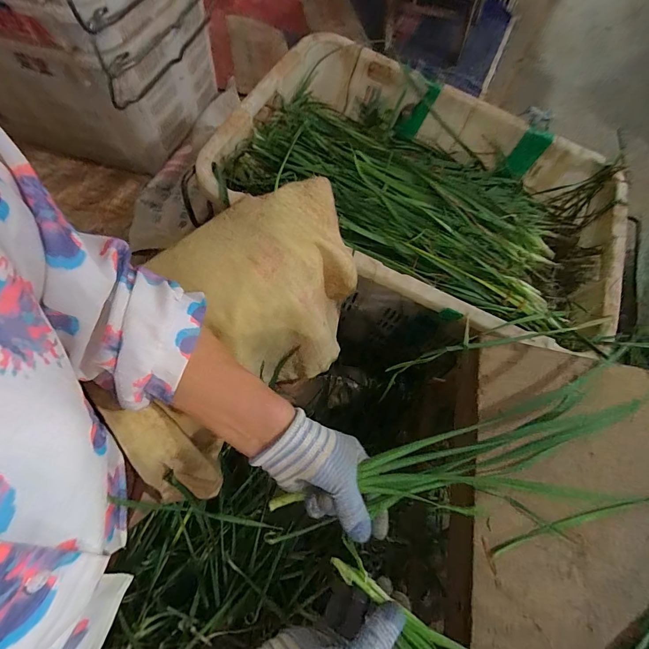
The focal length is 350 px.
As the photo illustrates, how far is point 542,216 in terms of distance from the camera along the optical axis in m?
0.742

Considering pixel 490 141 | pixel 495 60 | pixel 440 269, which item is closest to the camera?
pixel 440 269

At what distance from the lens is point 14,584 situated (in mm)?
166

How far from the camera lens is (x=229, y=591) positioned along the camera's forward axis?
49.7 cm

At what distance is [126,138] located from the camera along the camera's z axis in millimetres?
927

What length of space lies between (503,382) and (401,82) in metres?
0.627

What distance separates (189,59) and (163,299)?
3.248ft

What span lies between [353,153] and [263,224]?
1.057ft

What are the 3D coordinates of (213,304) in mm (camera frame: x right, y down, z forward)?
(-113, -20, 360)

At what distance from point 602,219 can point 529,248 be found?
0.554 feet

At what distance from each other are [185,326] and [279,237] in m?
0.127

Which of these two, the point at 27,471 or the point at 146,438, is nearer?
the point at 27,471

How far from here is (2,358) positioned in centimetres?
16.7

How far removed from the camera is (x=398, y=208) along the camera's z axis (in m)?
0.583

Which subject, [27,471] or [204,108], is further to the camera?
[204,108]

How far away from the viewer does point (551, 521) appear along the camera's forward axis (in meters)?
0.361

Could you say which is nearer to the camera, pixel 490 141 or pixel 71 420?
pixel 71 420

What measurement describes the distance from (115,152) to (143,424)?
0.978 m

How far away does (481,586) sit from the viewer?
1.096ft

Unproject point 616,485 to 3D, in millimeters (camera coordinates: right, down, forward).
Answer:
(311, 172, 379)

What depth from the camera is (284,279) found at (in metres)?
0.375

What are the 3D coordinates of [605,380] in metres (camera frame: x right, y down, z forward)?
(0.346, 0.069, 0.435)

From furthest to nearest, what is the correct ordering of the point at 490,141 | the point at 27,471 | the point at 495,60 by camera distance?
the point at 495,60 > the point at 490,141 > the point at 27,471
